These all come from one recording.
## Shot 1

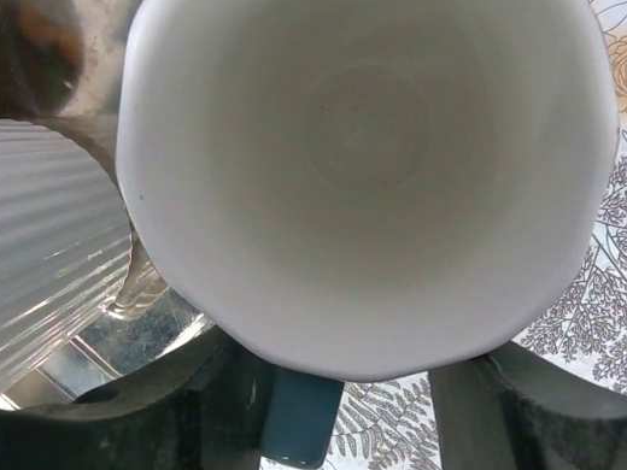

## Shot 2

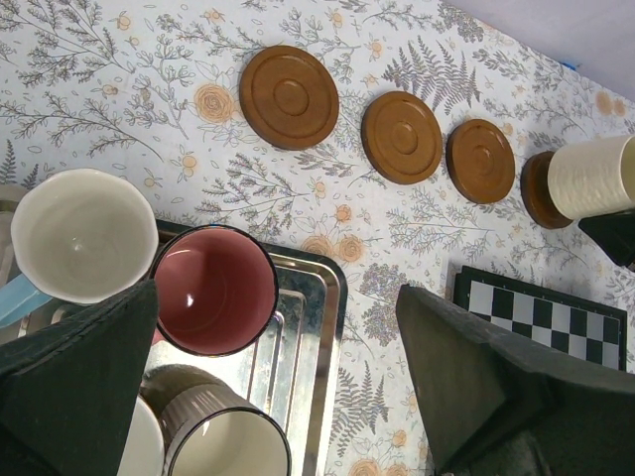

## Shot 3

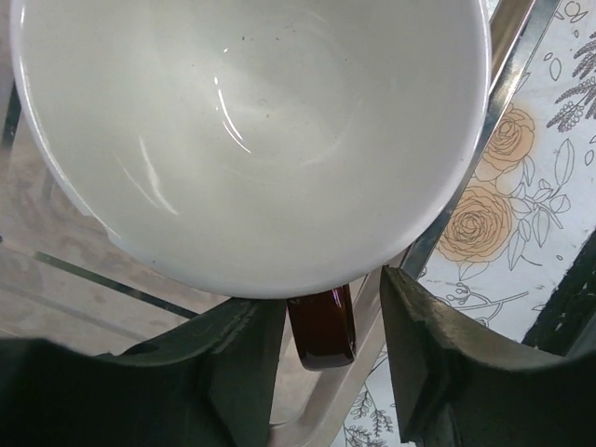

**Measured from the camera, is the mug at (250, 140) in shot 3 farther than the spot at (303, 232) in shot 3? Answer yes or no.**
Yes.

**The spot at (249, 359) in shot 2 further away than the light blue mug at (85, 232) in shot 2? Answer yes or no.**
Yes.

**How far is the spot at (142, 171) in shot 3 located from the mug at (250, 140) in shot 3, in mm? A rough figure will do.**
~38 millimetres

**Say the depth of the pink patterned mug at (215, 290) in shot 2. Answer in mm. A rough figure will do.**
Around 389 millimetres.

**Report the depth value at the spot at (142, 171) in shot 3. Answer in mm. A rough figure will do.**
Somewhere near 112 millimetres.

